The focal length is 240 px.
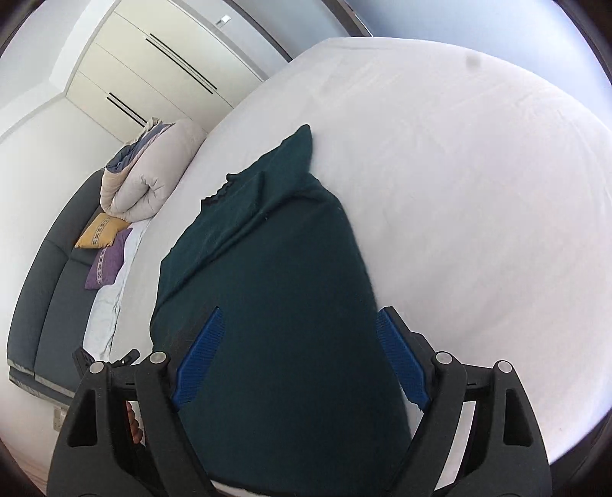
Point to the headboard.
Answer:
[46,298]

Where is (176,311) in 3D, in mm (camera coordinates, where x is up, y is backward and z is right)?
(-123, -441, -255)

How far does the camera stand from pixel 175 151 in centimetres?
140.1

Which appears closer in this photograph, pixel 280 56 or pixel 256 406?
pixel 256 406

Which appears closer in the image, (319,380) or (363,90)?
(319,380)

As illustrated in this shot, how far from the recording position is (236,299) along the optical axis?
31.9 centimetres

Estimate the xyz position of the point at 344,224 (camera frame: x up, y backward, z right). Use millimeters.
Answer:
(29, -252, 50)

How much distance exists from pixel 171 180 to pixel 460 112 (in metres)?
1.578

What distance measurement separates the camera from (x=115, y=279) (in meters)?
1.228

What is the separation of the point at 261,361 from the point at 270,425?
0.240 ft

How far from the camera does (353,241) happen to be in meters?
0.236

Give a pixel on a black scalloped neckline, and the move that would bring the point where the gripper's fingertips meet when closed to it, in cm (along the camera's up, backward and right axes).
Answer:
(219, 192), offset (18.3, -42.8, -19.6)

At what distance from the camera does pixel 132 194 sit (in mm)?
1287

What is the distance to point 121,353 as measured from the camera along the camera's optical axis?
679 millimetres

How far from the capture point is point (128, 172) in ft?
4.109

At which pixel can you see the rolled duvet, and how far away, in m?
(153, 180), 1.248 m

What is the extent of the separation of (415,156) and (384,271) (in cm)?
13.8

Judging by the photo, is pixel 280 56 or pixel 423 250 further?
pixel 280 56

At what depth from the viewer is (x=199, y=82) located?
6.969ft

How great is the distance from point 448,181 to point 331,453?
263mm
